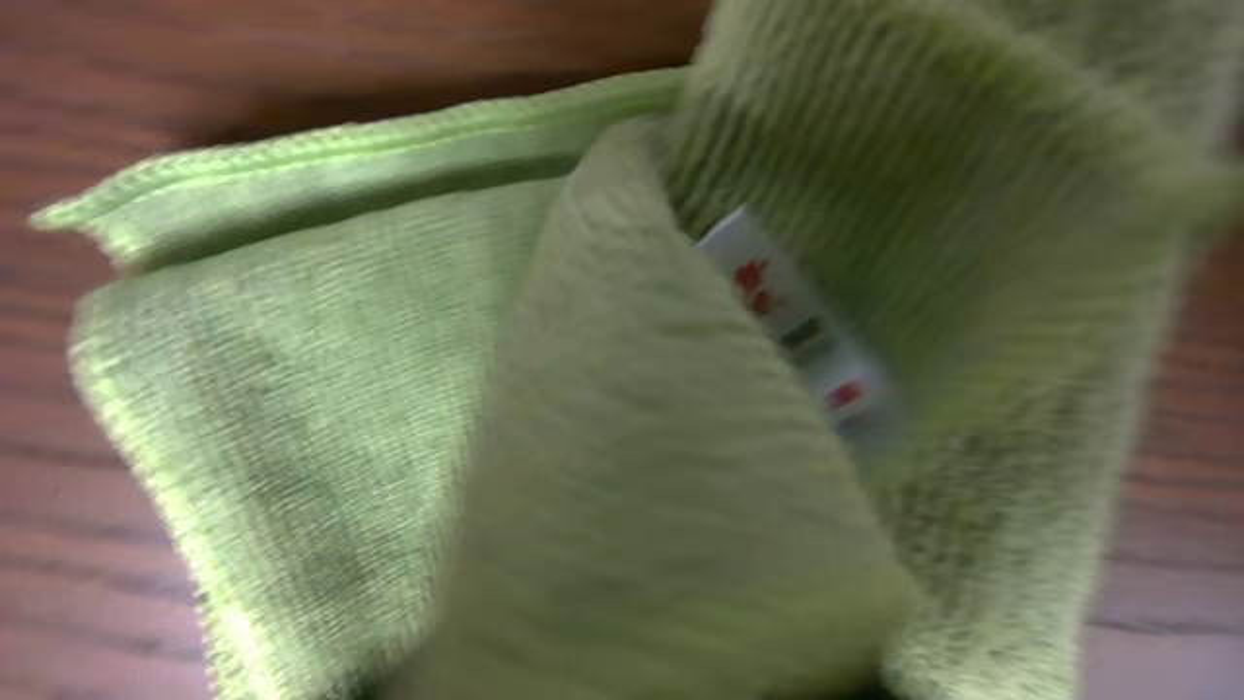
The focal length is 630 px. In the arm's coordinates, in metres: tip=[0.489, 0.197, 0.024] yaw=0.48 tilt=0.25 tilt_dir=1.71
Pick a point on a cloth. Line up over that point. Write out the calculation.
Cloth: pixel (292, 448)
Where the gripper would land: (614, 578)
Error right in the image ~ -0.051 m
Error up in the image ~ 0.016 m
Image right, in the arm's axes = (cos(yaw), sin(yaw)) = (cos(0.48), sin(0.48)) = (0.887, 0.462)
Image up, in the arm's axes = (-sin(yaw), cos(yaw)) = (-0.462, 0.887)
Move = error right * image right + error up * image up = -0.051 * (0.887, 0.462) + 0.016 * (-0.462, 0.887) = (-0.053, -0.009) m
Goal = tip + move = (0.489, 0.197) + (-0.053, -0.009) = (0.436, 0.188) m
Distance to move = sqrt((-0.053)**2 + (-0.009)**2) = 0.054 m
Lined up before the move (within 0.02 m)? 0.054 >= 0.02, so no
